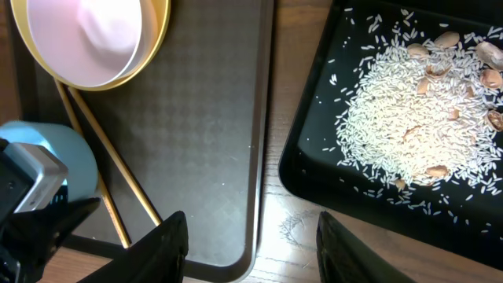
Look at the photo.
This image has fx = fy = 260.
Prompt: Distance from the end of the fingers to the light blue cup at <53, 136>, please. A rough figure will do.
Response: About 10 inches

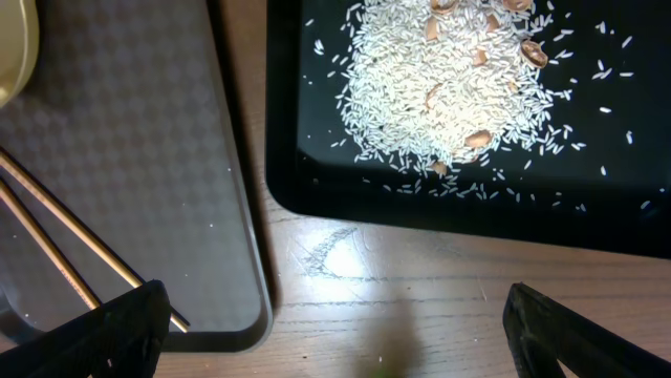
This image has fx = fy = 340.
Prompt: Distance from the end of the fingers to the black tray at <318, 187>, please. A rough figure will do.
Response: About 6 inches

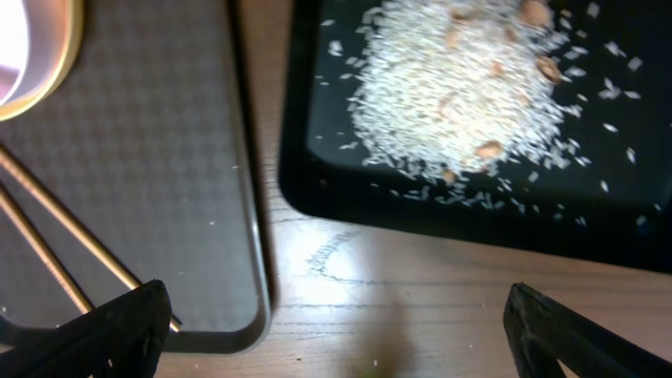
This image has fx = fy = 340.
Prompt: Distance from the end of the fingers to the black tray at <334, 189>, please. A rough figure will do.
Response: About 6 inches

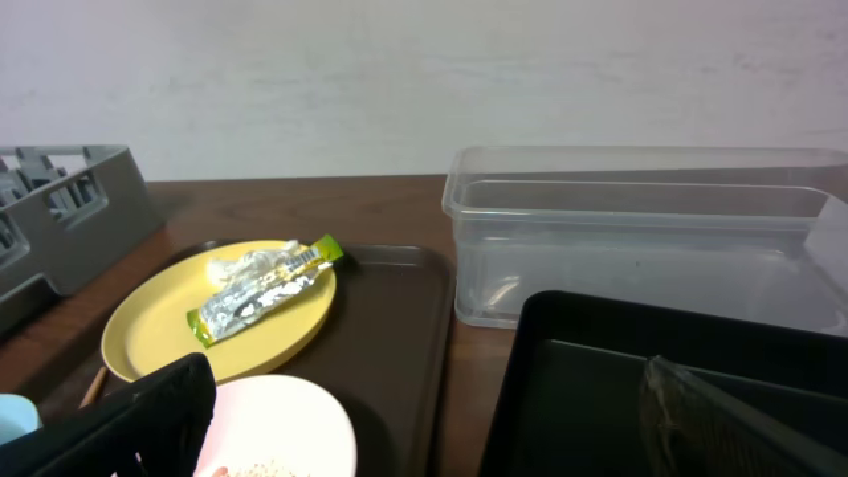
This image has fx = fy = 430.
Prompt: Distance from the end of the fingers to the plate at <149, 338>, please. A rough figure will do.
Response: About 13 inches

